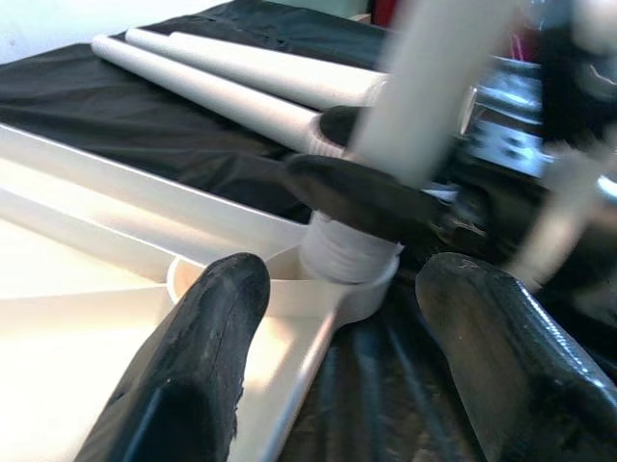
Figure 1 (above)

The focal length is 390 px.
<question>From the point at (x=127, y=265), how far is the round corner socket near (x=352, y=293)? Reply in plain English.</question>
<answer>The segment joining the point at (x=127, y=265) and the round corner socket near (x=352, y=293) has a length of 12.1cm.</answer>
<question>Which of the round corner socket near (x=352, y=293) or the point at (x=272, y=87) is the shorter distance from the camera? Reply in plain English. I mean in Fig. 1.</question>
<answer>Weighing the round corner socket near (x=352, y=293) against the point at (x=272, y=87) for camera distance, the nearer is the round corner socket near (x=352, y=293).</answer>
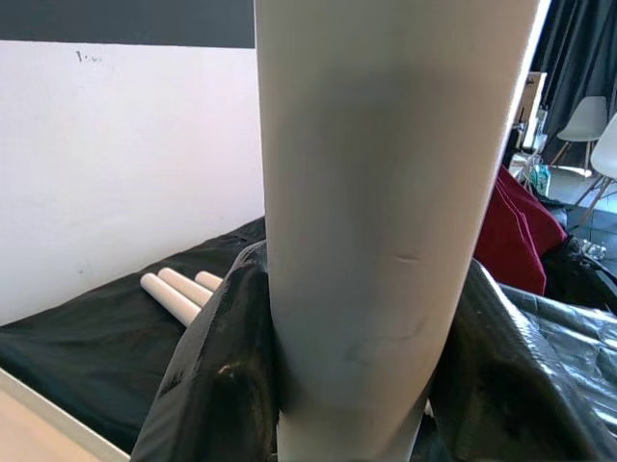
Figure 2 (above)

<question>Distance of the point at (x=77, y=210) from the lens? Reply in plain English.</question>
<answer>Relative to the camera, the point at (x=77, y=210) sits at a depth of 63.5cm.</answer>
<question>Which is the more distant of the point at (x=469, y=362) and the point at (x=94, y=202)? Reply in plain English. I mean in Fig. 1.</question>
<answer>Comparing how far the point at (x=469, y=362) and the point at (x=94, y=202) are from the camera, the farther is the point at (x=94, y=202).</answer>
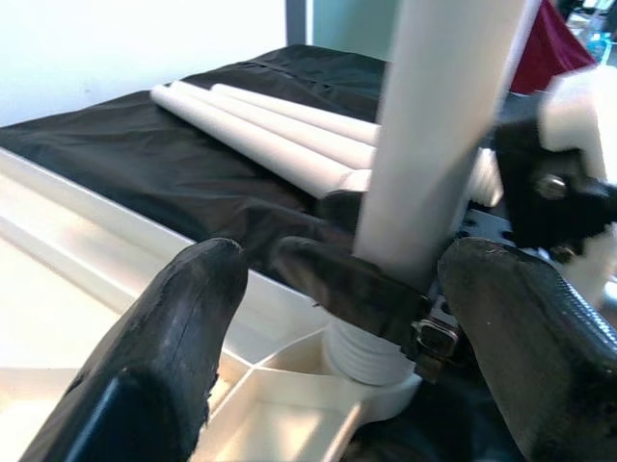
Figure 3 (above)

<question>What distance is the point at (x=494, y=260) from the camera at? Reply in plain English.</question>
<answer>From the viewpoint of this photo, the point at (x=494, y=260) is 7.7cm away.</answer>
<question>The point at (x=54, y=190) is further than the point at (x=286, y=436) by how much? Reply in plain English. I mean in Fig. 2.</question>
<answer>The depth gap between the point at (x=286, y=436) and the farther point at (x=54, y=190) is 51.8cm.</answer>
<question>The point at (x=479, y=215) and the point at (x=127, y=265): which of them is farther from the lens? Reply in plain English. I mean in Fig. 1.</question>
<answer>Between the point at (x=479, y=215) and the point at (x=127, y=265), the more distant from the lens is the point at (x=127, y=265).</answer>
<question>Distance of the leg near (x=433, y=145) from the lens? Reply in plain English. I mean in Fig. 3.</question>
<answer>The range from the camera to the leg near (x=433, y=145) is 11.7cm.</answer>
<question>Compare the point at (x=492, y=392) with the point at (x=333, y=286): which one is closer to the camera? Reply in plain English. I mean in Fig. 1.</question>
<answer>When the point at (x=492, y=392) and the point at (x=333, y=286) are compared by distance to the camera, the closer is the point at (x=492, y=392).</answer>
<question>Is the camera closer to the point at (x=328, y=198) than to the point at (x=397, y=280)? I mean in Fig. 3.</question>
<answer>no</answer>
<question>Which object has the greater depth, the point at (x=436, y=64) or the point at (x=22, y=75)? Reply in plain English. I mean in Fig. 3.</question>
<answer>Of the point at (x=436, y=64) and the point at (x=22, y=75), the one with the larger depth is the point at (x=22, y=75).</answer>
